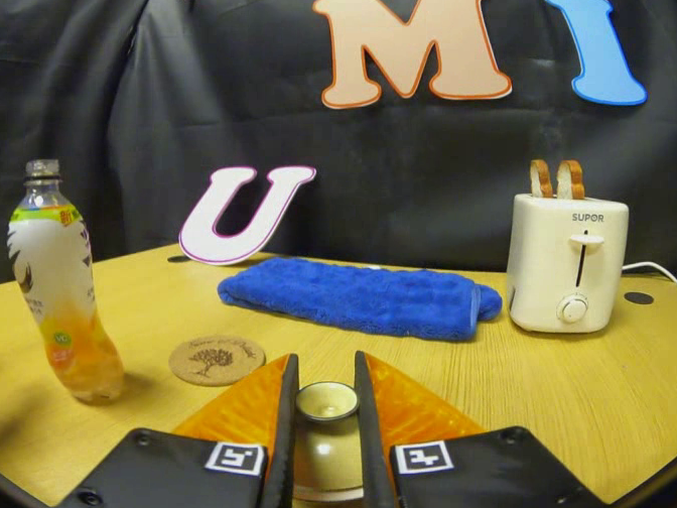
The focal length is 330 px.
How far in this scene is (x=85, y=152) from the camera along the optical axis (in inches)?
29.48

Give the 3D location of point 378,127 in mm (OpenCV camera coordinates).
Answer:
(82, -285, 593)

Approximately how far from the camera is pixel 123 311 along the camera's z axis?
0.39 m

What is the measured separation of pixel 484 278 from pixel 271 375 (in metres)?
0.54

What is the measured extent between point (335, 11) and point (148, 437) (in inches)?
31.16

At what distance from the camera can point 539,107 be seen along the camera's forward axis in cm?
45.1

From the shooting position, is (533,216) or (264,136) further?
(264,136)

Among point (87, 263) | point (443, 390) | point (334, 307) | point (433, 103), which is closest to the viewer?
point (87, 263)

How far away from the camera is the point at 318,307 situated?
0.40 meters

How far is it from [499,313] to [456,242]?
0.813ft

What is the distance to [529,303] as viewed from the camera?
1.082 ft

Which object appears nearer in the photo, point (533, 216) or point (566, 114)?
point (533, 216)

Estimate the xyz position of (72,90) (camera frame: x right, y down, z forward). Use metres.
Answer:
(-0.850, -0.554, 0.624)

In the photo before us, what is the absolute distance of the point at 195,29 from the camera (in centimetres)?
64.5

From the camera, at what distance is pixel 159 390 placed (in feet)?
0.76

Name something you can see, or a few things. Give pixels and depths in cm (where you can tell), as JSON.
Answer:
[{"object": "blue towel", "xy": [355, 298], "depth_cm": 41.3}, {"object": "round cork coaster", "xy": [216, 359], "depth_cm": 28.3}, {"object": "wooden table", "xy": [591, 393]}, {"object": "beige teacup lid", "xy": [327, 401], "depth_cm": 12.3}, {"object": "white toaster", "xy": [569, 263], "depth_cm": 28.6}]

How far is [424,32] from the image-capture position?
0.47 metres

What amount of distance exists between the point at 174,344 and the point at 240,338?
77 millimetres
